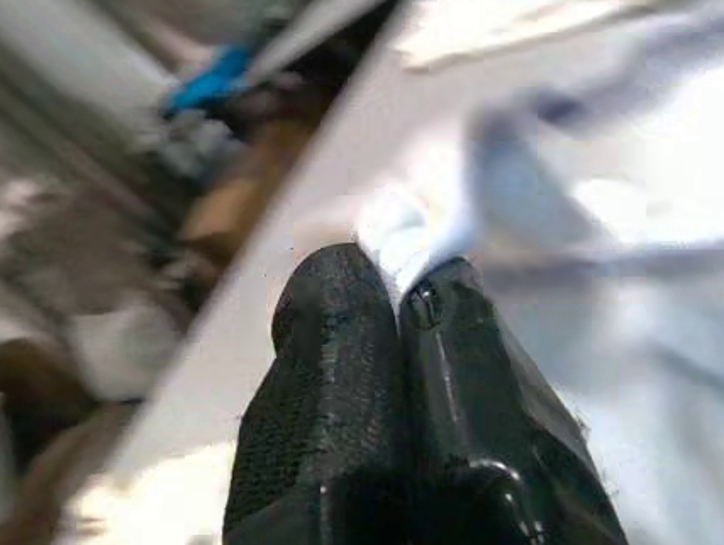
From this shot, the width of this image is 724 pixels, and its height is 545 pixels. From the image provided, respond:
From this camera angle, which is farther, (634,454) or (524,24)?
(524,24)

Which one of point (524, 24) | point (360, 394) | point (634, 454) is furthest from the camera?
point (524, 24)

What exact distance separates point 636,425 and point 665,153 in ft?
0.611

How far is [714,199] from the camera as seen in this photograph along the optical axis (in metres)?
0.381

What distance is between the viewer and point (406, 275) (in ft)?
0.271

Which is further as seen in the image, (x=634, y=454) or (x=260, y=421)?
(x=634, y=454)

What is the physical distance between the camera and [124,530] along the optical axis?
485 mm

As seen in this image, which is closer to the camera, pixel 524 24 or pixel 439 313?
pixel 439 313

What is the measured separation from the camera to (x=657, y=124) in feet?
1.480

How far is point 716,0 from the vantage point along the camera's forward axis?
0.486 metres

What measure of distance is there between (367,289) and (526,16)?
666mm

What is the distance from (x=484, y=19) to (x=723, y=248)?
1.528 ft

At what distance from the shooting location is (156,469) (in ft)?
1.853

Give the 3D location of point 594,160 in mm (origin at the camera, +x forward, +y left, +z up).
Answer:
(473, -159, 77)

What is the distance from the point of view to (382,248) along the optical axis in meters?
0.089

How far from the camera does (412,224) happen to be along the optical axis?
0.305ft

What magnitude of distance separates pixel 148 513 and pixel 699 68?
486 mm

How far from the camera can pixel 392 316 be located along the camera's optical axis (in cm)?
7.6

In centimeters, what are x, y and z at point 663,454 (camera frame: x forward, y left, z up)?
(31.1, -13.1, -7.9)

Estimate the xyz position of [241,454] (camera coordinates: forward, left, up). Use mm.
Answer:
(64, 11, -17)

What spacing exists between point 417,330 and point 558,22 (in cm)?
62.3

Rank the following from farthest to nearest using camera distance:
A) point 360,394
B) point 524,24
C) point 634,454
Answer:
point 524,24 → point 634,454 → point 360,394

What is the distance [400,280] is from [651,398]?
0.948 ft
